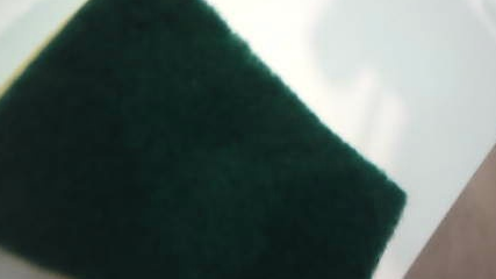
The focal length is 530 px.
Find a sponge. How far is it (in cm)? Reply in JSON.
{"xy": [146, 164], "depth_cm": 11.4}
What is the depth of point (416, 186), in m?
0.203
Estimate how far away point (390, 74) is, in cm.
20.1
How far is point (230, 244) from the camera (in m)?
0.124
